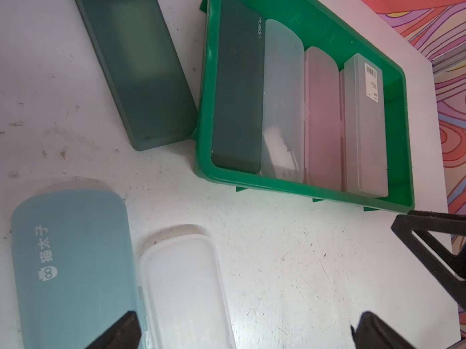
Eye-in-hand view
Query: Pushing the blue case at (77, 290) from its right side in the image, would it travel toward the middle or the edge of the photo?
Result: the edge
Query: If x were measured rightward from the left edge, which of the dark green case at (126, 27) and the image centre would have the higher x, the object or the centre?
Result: the centre
